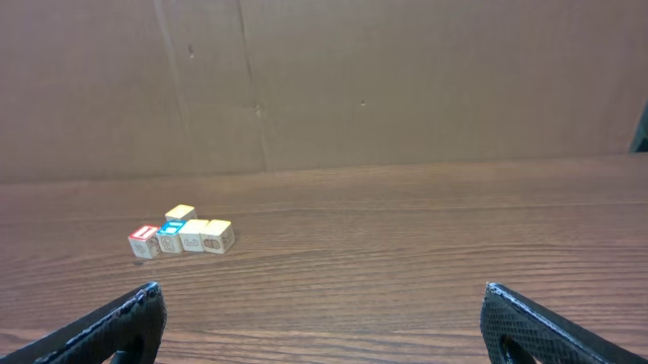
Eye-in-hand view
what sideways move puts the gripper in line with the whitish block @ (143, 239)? Just about 9 in to the left.
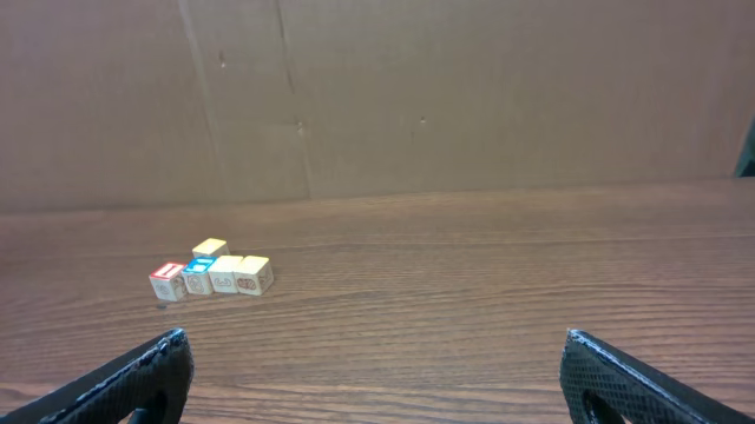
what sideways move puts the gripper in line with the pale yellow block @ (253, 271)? Just about 5 in to the left.
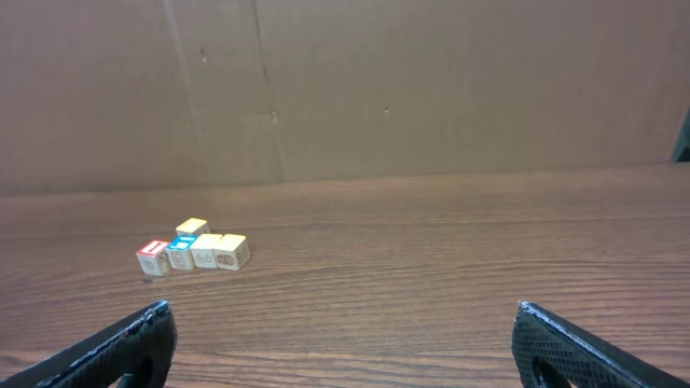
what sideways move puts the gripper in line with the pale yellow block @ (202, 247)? Just about 7 in to the left.
